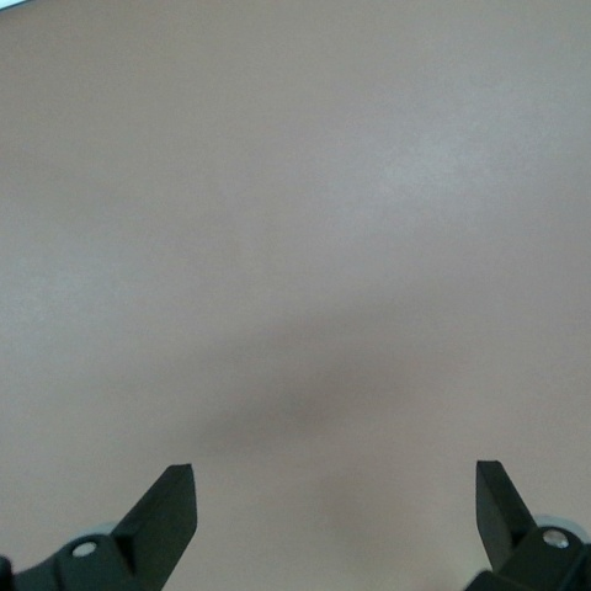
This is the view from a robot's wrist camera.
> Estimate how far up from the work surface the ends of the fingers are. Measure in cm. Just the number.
45
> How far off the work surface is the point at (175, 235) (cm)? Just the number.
0
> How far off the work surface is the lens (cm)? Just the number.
60
